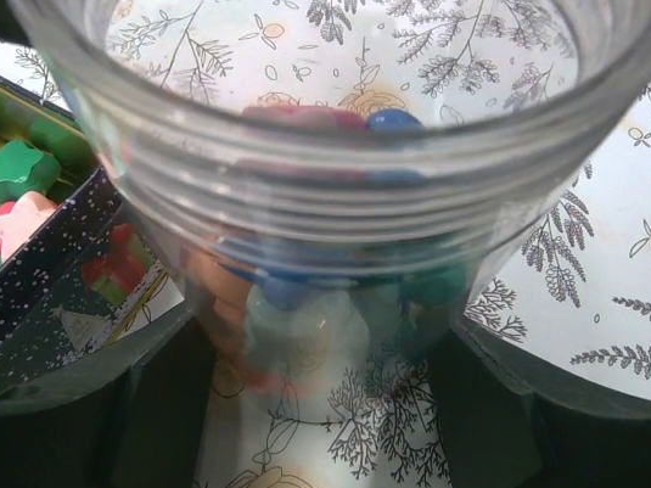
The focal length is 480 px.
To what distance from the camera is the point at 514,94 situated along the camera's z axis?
19.8 centimetres

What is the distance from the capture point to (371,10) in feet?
0.72

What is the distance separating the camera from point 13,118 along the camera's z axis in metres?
0.14

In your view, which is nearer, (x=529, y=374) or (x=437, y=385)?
(x=529, y=374)

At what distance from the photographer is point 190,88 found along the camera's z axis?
0.20m

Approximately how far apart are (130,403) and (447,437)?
0.08 meters

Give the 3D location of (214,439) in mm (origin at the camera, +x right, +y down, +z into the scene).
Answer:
(-32, 56, 136)

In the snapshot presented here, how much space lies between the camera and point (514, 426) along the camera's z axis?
0.250 ft

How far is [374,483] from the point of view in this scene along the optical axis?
13.2 cm

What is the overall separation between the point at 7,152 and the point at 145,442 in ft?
0.39

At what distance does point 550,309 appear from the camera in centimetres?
15.6

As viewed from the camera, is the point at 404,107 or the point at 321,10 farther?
the point at 321,10

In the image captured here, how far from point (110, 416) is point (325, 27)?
0.622ft

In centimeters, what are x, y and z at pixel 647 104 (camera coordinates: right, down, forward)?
(13.5, -5.9, 19.8)

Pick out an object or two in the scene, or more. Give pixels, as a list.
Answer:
- clear jar [348, 195]

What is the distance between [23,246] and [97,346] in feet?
0.17

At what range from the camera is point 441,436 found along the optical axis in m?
0.13

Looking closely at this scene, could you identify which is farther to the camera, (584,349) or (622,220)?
(622,220)
